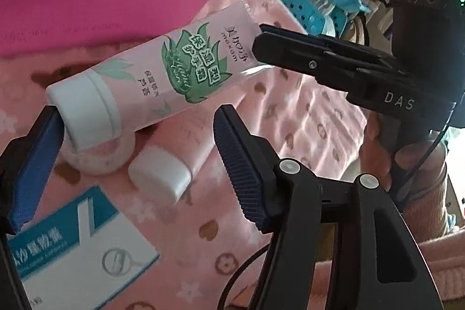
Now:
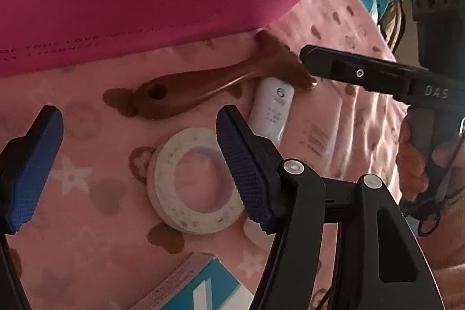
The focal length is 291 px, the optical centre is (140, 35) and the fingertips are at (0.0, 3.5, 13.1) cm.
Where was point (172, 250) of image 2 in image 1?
[71, 182]
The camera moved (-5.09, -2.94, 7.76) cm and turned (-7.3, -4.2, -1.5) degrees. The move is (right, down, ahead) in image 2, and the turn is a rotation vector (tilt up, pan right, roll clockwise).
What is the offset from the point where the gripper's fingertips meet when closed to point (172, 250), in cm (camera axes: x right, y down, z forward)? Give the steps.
Same point in image 1: (71, 182)
Lens distortion: too large to triangulate
Depth ≈ 11.4 cm
Right of the camera ≈ 1.6 cm
Down from the camera ≈ 10.6 cm
Offset = (right, down, depth) − fingertips = (1.6, 10.6, 11.4) − (0.0, 3.5, 13.1) = (1.6, 7.1, -1.7) cm
Would the fingertips close on that exact spot? no
